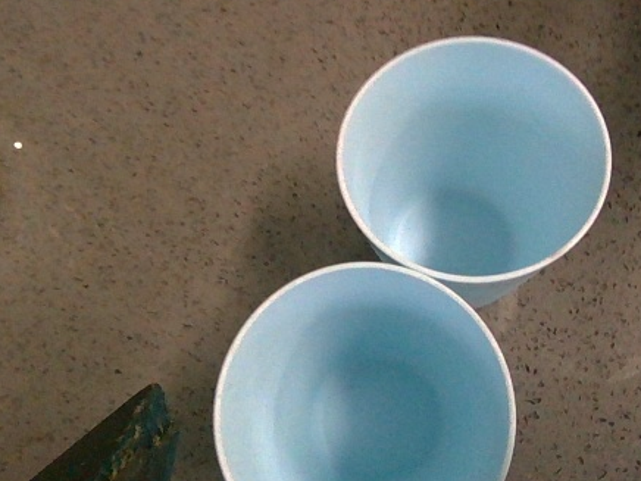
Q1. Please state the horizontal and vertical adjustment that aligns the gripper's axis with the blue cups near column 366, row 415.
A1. left: 0.3 centimeters and down: 9.2 centimeters

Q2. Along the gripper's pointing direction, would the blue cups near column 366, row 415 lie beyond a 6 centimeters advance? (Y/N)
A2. Y

